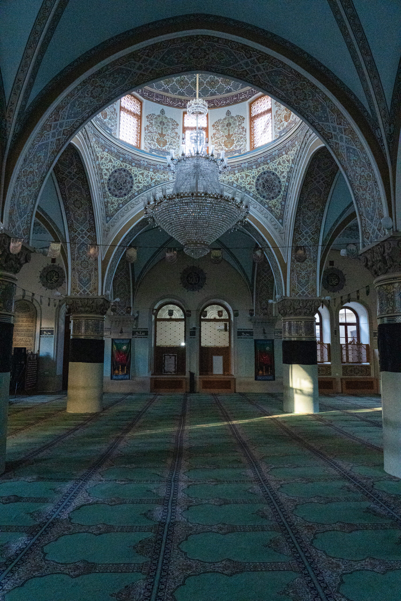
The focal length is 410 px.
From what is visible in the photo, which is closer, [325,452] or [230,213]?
[325,452]

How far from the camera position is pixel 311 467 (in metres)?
4.32

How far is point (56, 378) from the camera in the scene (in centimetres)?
1312

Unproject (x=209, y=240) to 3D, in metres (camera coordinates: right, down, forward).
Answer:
(0.14, -0.95, 6.38)

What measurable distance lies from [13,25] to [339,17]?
3121mm

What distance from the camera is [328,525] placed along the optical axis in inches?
113

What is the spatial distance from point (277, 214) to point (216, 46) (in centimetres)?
455

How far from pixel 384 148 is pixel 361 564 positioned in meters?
3.97

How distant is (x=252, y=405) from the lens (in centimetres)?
983

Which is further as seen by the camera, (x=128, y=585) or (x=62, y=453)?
(x=62, y=453)

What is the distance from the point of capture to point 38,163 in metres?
4.80

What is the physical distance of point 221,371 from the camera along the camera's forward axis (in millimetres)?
13727

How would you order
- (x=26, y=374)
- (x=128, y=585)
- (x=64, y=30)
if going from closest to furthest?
(x=128, y=585) < (x=64, y=30) < (x=26, y=374)

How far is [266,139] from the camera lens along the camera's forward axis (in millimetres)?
9172

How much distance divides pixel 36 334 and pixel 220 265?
642 centimetres

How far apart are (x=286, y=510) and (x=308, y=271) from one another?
250 inches

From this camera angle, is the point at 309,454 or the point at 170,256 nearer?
the point at 309,454

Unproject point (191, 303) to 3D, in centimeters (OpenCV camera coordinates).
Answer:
(-31, 9, 1364)

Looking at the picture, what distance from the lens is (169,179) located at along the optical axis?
368 inches

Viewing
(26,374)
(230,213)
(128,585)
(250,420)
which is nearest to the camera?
(128,585)

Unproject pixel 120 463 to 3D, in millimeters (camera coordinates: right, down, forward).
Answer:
(-870, 1770, 4406)

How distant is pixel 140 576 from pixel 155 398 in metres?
9.48

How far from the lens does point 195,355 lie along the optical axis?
13.4 metres
